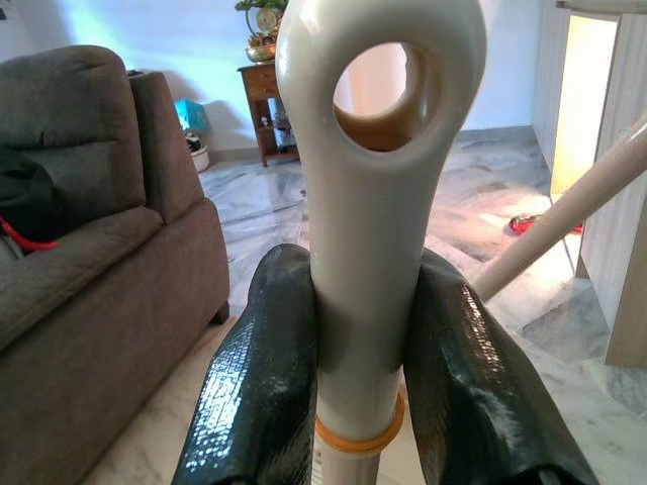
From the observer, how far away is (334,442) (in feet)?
0.326

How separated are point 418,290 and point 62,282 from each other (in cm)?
90.9

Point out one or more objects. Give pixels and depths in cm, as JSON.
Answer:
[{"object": "brush", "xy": [377, 203], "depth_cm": 6.4}]

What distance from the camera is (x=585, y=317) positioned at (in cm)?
107.9

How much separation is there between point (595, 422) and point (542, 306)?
357mm

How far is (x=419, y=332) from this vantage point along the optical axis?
0.255ft

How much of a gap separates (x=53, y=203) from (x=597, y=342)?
1.290 metres

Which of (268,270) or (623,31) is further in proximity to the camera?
(623,31)

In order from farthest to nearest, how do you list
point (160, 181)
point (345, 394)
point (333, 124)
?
point (160, 181), point (345, 394), point (333, 124)

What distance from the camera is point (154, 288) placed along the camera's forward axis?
96.1cm

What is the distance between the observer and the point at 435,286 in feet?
0.247

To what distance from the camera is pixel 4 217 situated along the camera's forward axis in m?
0.815

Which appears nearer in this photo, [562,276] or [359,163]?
[359,163]

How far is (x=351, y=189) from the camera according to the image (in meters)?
0.065

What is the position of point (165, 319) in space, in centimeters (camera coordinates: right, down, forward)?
(-40.1, 19.3, 100.5)

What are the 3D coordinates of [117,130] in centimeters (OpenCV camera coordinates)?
(-46.9, -24.6, 90.7)

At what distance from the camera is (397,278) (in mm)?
73

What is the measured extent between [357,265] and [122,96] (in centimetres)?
102.1
